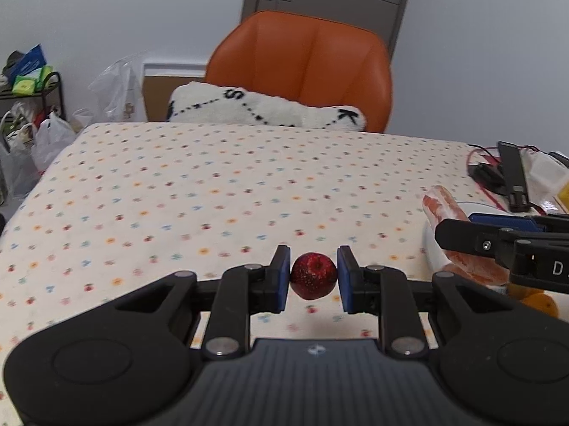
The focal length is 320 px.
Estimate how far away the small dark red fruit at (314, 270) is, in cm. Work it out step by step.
Actual size ≈ 2.1 cm
Edges: (307, 300), (319, 253)
Size in pixels = √((319 - 307)² + (300 - 253)²) = 49 px
Distance = focal length · actual size / size in pixels = 320 · 2.1 / 49 = 13.7 cm
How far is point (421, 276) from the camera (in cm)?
27.5
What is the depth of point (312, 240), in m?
0.293
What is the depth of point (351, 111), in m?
0.720
